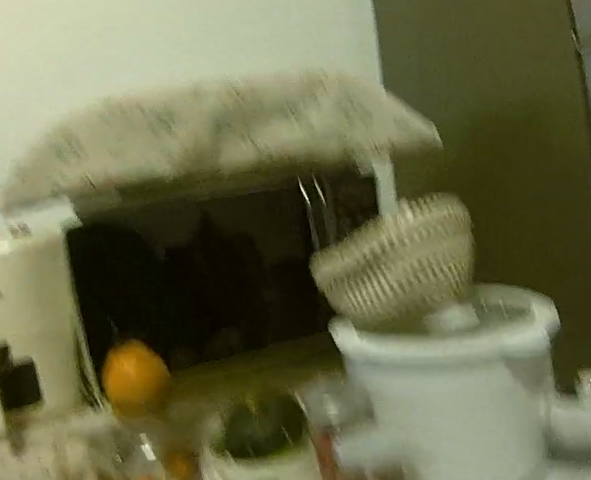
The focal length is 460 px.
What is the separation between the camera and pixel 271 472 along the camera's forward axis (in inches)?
15.64

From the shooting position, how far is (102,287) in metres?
0.555

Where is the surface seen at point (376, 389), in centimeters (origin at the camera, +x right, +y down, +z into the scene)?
(7.0, 13.1, 38.0)

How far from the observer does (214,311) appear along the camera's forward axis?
1.943 feet

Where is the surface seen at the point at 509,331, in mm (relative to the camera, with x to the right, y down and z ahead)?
(183, 74, 353)

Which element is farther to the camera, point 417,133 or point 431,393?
point 417,133

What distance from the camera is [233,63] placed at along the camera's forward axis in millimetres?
935

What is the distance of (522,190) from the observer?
1.971 ft

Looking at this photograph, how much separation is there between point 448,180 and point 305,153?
1.046 ft

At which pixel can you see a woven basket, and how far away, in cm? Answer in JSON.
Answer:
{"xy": [399, 261], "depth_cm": 40.4}

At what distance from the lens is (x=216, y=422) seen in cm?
57.1

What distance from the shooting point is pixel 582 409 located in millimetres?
323

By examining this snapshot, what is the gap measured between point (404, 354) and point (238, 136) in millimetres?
369

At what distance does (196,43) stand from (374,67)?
15.77 inches

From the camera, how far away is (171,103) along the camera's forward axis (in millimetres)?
567

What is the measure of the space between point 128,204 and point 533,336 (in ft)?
1.610

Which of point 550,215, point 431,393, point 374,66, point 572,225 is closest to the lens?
point 431,393

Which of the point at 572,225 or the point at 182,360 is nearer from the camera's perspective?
the point at 572,225
